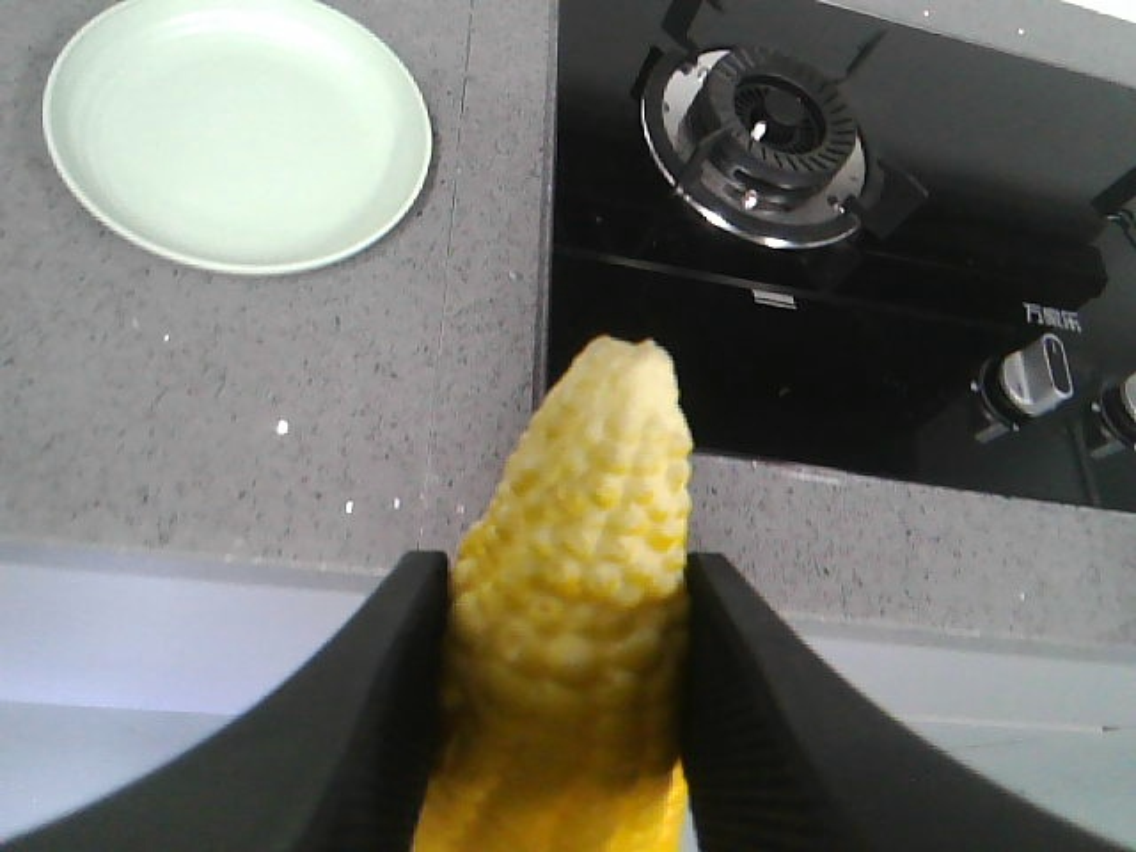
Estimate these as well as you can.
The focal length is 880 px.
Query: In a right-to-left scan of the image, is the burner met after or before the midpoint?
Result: before
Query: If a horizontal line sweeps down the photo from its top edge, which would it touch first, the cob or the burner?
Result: the burner
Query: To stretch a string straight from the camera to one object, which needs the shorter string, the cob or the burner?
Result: the cob
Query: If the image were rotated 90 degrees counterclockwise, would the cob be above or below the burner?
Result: below
